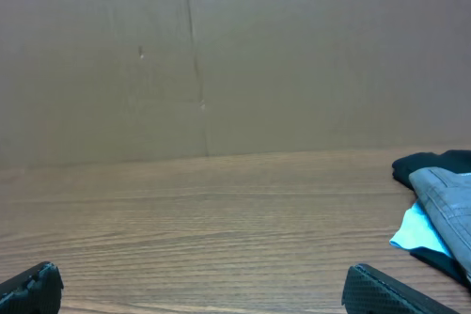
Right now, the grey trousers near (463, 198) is thirty-eight centimetres from the gripper tips.
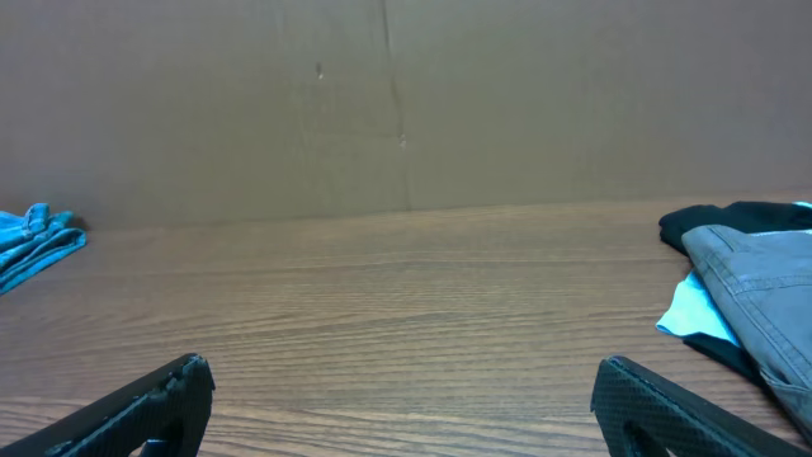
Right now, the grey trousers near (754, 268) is thirty-eight centimetres from the gripper tips.
